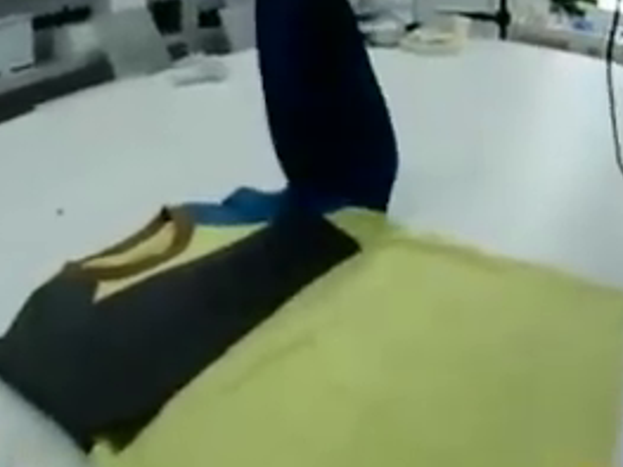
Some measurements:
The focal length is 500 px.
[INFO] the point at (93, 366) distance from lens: 12 inches
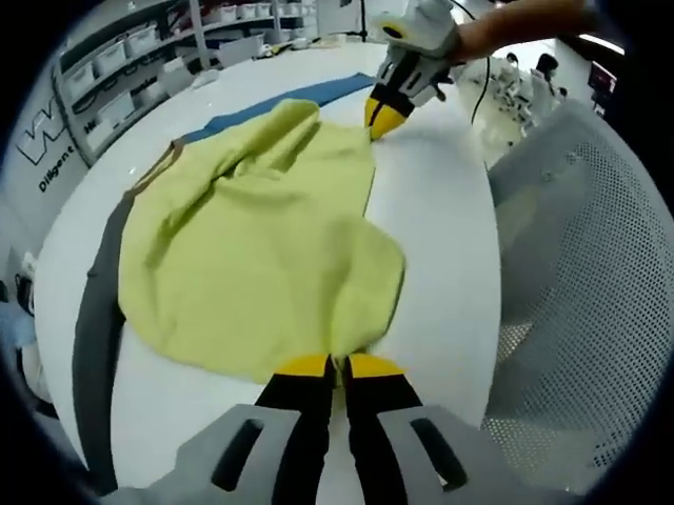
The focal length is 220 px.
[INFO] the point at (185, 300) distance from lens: 5 inches
